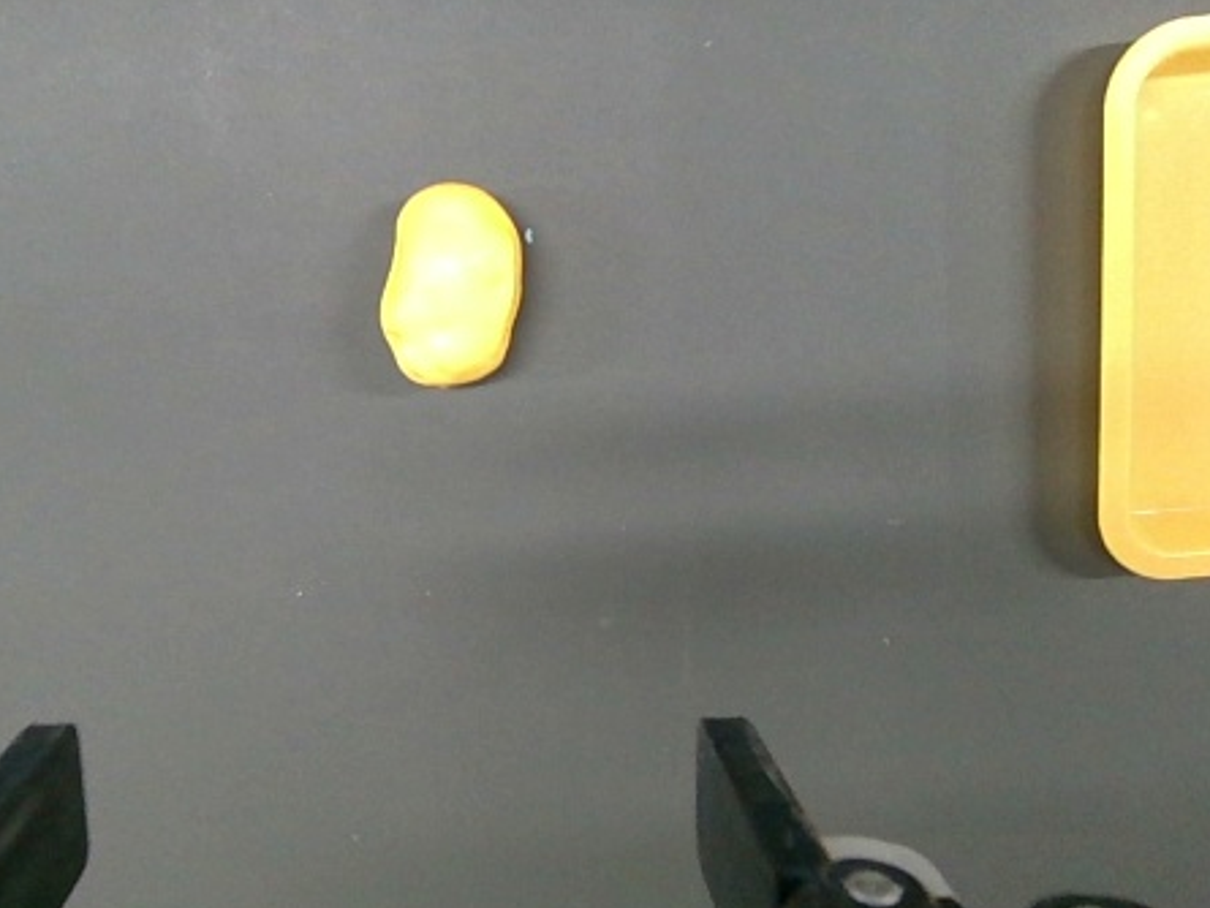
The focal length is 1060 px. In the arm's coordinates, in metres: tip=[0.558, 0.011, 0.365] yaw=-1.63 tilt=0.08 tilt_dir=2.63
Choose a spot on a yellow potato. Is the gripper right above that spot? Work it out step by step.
Yellow potato: at (455, 286)
Spot straight below the gripper: (465, 397)
Gap right in the picture ~ -0.001 m
Gap up in the picture ~ 0.059 m
Picture right, in the arm's axes = (cos(yaw), sin(yaw)) = (cos(-1.63), sin(-1.63)) = (-0.059, -0.998)
Picture up, in the arm's axes = (-sin(yaw), cos(yaw)) = (0.998, -0.059)
Move = gap right * picture right + gap up * picture up = -0.001 * (-0.059, -0.998) + 0.059 * (0.998, -0.059) = (0.059, -0.002) m
Goal = tip + move = (0.558, 0.011) + (0.059, -0.002) = (0.617, 0.009) m
Length of the move = sqrt(0.059**2 + (-0.002)**2) = 0.059 m
Lined up (within 0.02 m)? 0.059 >= 0.02, so no
